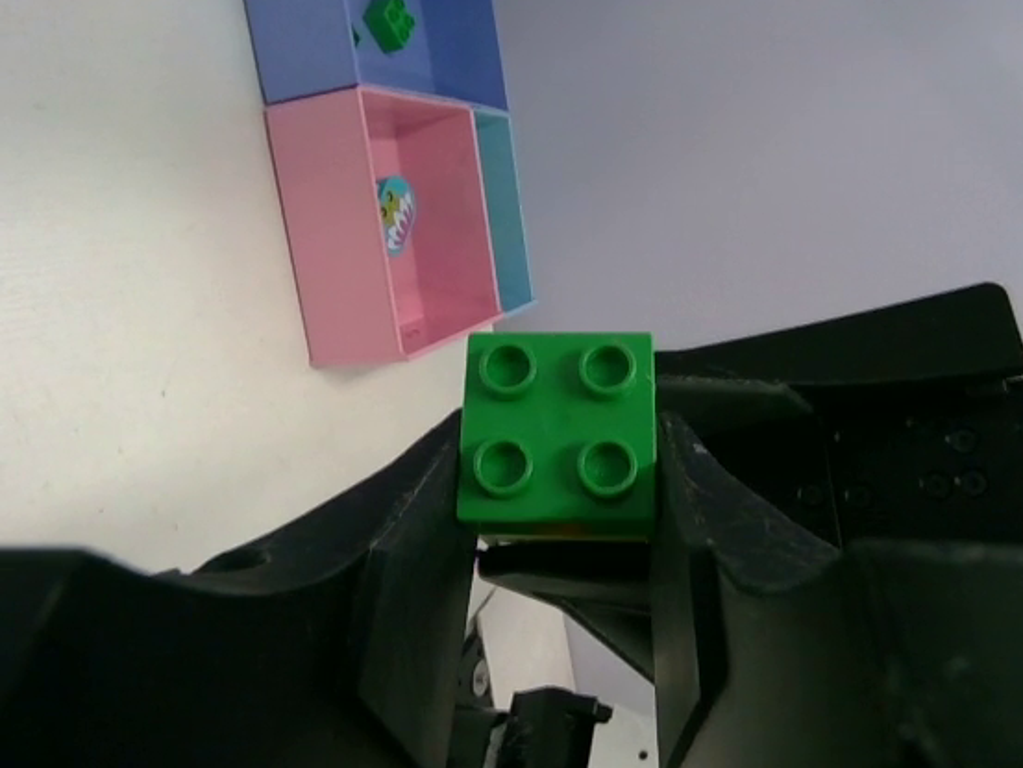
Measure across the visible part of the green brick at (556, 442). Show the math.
Actual span ≈ 3.2 cm
Edges: (556, 334), (556, 535)
Span in pixels = 535 - 334 = 201 px
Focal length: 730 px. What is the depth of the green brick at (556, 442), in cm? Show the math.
Distance from the camera = focal length · actual span / span in pixels = 730 · 3.2 / 201 = 11.6 cm
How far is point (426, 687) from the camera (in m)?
0.095
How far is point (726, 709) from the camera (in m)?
0.065
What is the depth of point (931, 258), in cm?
65.3
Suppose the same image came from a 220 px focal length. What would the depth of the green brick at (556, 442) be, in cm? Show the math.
Distance from the camera = focal length · actual span / span in pixels = 220 · 3.2 / 201 = 3.5 cm
